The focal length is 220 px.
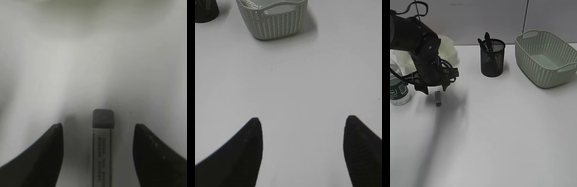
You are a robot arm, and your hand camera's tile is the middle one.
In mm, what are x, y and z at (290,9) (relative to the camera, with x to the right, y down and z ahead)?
(4, -178, 456)

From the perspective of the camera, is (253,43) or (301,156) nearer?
(301,156)

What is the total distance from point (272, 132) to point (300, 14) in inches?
10.08

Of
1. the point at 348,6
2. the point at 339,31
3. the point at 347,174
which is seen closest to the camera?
the point at 347,174

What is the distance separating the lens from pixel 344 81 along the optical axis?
42.1 cm

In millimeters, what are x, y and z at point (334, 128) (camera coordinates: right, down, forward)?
(79, 59, 364)

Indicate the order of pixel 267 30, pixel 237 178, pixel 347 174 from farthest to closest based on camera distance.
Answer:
pixel 267 30 > pixel 347 174 > pixel 237 178

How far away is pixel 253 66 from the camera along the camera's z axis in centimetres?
45.4

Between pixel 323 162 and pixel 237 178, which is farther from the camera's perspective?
pixel 323 162

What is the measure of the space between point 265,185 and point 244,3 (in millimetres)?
410

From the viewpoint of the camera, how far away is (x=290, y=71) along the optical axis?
44.3 centimetres

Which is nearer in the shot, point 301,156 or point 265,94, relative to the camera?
point 301,156

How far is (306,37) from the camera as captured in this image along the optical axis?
19.82 inches

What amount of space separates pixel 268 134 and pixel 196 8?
1.176 feet

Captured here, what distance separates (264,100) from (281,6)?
0.796ft

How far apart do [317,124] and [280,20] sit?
23.2cm

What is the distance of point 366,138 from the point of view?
0.301 ft

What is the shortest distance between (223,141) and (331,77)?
23.0 centimetres

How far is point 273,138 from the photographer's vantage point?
35.8 centimetres

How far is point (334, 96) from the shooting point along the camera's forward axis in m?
0.402

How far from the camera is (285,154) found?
342 millimetres

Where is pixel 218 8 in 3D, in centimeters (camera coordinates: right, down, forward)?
(-17.6, -21.7, 56.5)

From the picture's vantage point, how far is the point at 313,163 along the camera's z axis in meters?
0.332
